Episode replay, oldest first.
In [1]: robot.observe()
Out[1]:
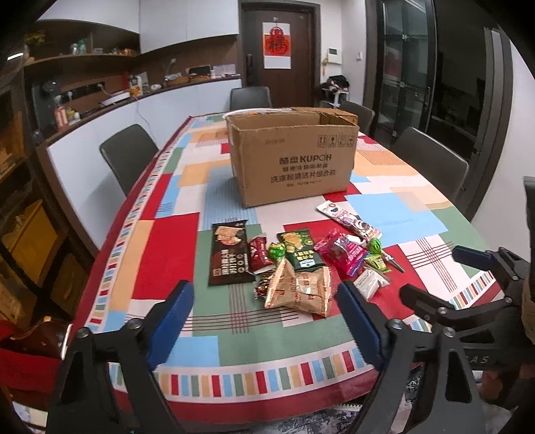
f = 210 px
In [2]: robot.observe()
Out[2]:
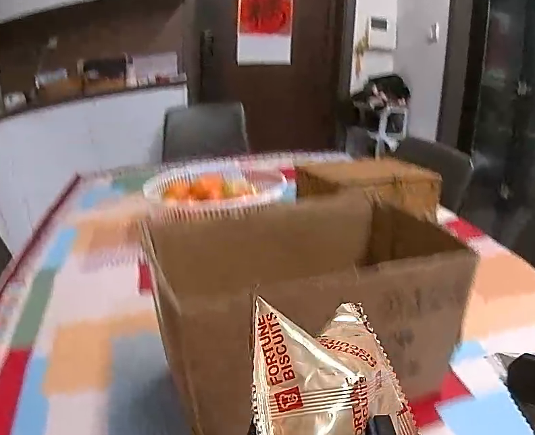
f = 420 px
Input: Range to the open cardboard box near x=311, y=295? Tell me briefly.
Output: Somewhere near 24.8 cm.
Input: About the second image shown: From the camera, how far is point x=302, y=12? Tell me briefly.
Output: It's 245.5 cm away.
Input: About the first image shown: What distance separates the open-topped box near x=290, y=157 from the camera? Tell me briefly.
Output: About 34.1 cm from the camera.
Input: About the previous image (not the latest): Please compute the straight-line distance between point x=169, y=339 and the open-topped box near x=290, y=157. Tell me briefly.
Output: approx 32.9 cm
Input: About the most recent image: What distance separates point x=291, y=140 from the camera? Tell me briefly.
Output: It's about 274.3 cm away.
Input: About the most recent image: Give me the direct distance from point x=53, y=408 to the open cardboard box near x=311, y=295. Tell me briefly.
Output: That's roughly 28.8 cm.
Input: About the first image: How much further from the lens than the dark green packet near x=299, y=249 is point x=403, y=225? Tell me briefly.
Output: by 4.8 cm
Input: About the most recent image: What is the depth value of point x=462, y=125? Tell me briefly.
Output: The depth is 199.0 cm.
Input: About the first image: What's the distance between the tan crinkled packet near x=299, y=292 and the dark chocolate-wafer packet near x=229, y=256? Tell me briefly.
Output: roughly 11.6 cm
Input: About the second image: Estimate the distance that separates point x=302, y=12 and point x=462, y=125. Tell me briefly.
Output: 123.4 cm
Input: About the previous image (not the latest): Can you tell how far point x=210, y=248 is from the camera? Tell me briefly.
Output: I'd say 32.3 cm.
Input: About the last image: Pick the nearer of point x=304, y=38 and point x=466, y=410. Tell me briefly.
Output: Looks like point x=466, y=410.
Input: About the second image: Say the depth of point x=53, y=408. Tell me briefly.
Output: That's 33.8 cm.
